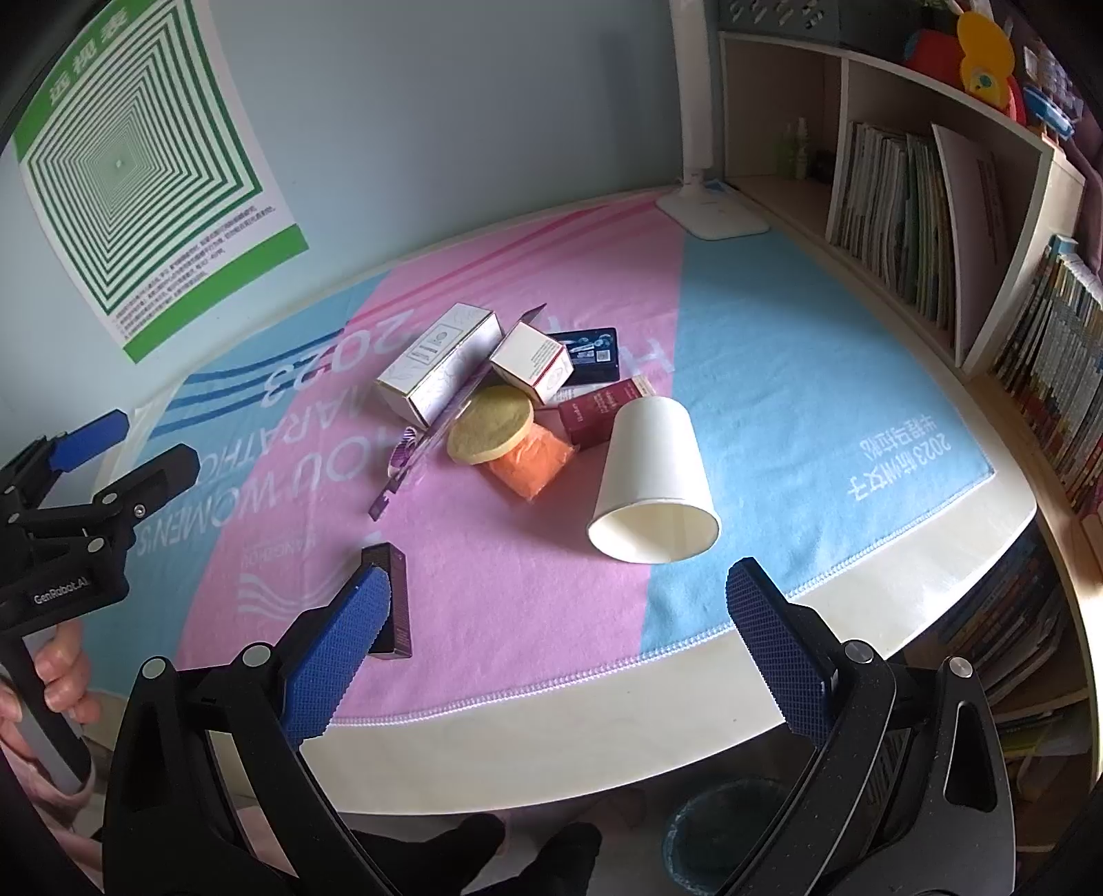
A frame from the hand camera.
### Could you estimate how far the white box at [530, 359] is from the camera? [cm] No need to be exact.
29 centimeters

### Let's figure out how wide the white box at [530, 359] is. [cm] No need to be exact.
5 centimeters

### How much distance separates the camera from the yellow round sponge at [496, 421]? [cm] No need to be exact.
31 centimeters

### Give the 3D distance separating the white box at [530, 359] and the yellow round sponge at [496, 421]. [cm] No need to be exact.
5 centimeters

